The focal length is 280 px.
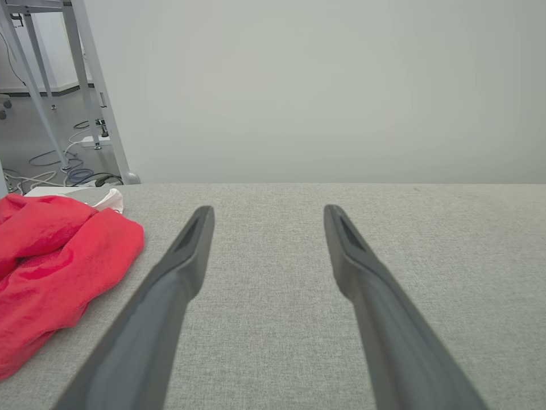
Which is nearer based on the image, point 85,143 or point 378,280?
point 378,280

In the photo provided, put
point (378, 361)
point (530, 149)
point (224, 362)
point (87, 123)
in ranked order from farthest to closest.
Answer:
point (87, 123), point (530, 149), point (224, 362), point (378, 361)

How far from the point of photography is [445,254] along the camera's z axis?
0.33 metres

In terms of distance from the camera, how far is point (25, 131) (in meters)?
1.72

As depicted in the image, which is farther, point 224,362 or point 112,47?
point 112,47

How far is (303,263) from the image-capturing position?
30.8 centimetres

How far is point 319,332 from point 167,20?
604 mm

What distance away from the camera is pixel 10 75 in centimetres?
229.8

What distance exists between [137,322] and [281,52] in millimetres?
597

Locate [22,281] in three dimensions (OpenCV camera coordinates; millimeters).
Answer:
(-220, 67, 228)

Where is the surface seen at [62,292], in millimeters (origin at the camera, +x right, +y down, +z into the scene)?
(-178, 74, 224)

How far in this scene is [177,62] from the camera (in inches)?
22.42

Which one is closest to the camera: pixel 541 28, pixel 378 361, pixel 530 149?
pixel 378 361

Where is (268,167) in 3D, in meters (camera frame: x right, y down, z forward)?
(-0.010, -0.097, 0.709)

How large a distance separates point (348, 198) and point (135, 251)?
0.30 meters

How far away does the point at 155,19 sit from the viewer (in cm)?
52.2

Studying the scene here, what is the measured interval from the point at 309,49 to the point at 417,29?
0.21 metres

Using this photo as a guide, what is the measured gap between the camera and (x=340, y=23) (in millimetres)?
521

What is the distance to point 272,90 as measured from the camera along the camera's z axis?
59.8 centimetres

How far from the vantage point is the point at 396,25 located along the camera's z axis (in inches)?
20.53

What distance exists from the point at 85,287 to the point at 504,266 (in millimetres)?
427

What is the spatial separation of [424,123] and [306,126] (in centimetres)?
26.0
